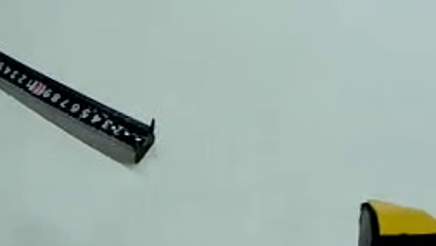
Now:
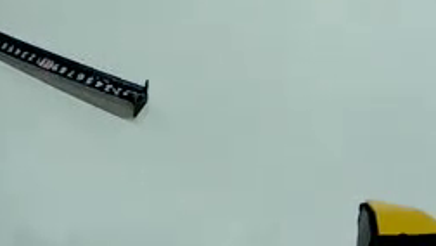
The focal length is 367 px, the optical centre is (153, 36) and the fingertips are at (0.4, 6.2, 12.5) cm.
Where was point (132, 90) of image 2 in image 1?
[135, 131]
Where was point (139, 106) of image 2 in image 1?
[143, 149]
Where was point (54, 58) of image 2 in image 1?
[46, 81]
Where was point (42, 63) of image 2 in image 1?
[32, 87]
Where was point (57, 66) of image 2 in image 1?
[50, 92]
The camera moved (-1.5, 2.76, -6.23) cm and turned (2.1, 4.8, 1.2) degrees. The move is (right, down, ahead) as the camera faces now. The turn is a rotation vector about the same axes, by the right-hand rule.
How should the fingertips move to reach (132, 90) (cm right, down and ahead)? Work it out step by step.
In image 1: (135, 131)
Lens distortion: small
Corrected for the turn = (135, 131) rotated by (-2.1, -4.8, -1.2) degrees = (106, 147)
Disparity in y = 147 - 90 = 57 px
Pixels from centre = 147 - 36 = 111 px
Depth = (focal length × move down - pixels from centre × move ahead) / disparity = (367 × 2.76 - 111 × (-6.23)) / 57 = (1012.92 - (-691.53)) / 57 = 1704.45 / 57 = 29.9 cm
Right of the camera = (x - centre x) × depth / focal length = (132 - 153) × 29.9 / 367 = -1.7 cm
Down from the camera = (y - centre y) × depth / focal length = (90 - 36) × 29.9 / 367 = 4.4 cm
From the fingertips = (right, down, depth) - fingertips = (-1.7, 4.4, 29.9) - (0.4, 6.2, 12.5) = (-2.1, -1.8, 17.4) cm
Would closing now pinch that exact spot? no
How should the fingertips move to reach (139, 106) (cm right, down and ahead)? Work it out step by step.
In image 1: (143, 149)
Lens distortion: small
Corrected for the turn = (143, 149) rotated by (-2.1, -4.8, -1.2) degrees = (114, 165)
Disparity in y = 165 - 106 = 59 px
Pixels from centre = 165 - 36 = 129 px
Depth = (focal length × move down - pixels from centre × move ahead) / disparity = (367 × 2.76 - 129 × (-6.23)) / 59 = (1012.92 - (-803.67)) / 59 = 1816.59 / 59 = 30.8 cm
Right of the camera = (x - centre x) × depth / focal length = (139 - 153) × 30.8 / 367 = -1.2 cm
Down from the camera = (y - centre y) × depth / focal length = (106 - 36) × 30.8 / 367 = 5.9 cm
From the fingertips = (right, down, depth) - fingertips = (-1.2, 5.9, 30.8) - (0.4, 6.2, 12.5) = (-1.6, -0.3, 18.3) cm
Would closing now pinch that exact spot? no
